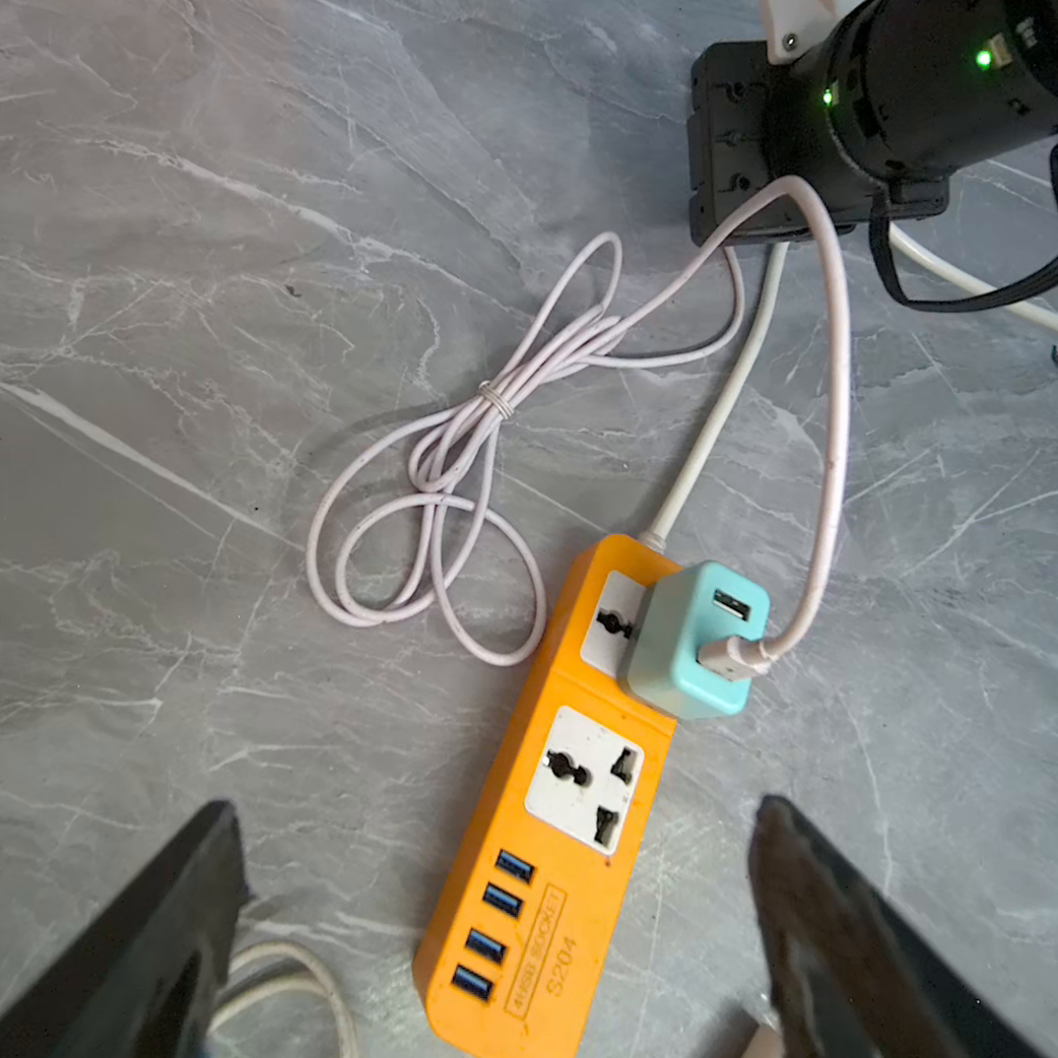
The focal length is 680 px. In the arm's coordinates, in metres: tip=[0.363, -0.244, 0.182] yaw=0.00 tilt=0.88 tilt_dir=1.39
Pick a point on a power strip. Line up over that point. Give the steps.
Power strip: at (512, 952)
Where the gripper would land: (399, 785)
Offset right in the picture ≈ 0.034 m
Offset up in the picture ≈ -0.043 m
Picture right, in the arm's axes = (cos(yaw), sin(yaw)) = (cos(0.00), sin(0.00)) = (1.000, 0.000)
Picture up, in the arm's axes = (-sin(yaw), cos(yaw)) = (0.000, 1.000)
Move = offset right · picture right + offset up · picture up = 0.034 · (1.000, 0.000) + (-0.043) · (0.000, 1.000) = (0.034, -0.043) m
Goal = tip + move = (0.363, -0.244) + (0.034, -0.043) = (0.397, -0.287) m
Length of the move = √(0.034² + (-0.043)²) = 0.055 m
Lined up already (within 0.02 m)? 0.055 ≥ 0.02, so no
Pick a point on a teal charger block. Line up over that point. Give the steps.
Teal charger block: at (708, 605)
Where the gripper would land: (399, 785)
Offset right in the picture ≈ 0.085 m
Offset up in the picture ≈ 0.049 m
Picture right, in the arm's axes = (cos(yaw), sin(yaw)) = (cos(0.00), sin(0.00)) = (1.000, 0.000)
Picture up, in the arm's axes = (-sin(yaw), cos(yaw)) = (0.000, 1.000)
Move = offset right · picture right + offset up · picture up = 0.085 · (1.000, 0.000) + 0.049 · (0.000, 1.000) = (0.085, 0.049) m
Goal = tip + move = (0.363, -0.244) + (0.085, 0.049) = (0.448, -0.195) m
Length of the move = √(0.085² + 0.049²) = 0.098 m
Lined up already (within 0.02 m)? 0.098 ≥ 0.02, so no
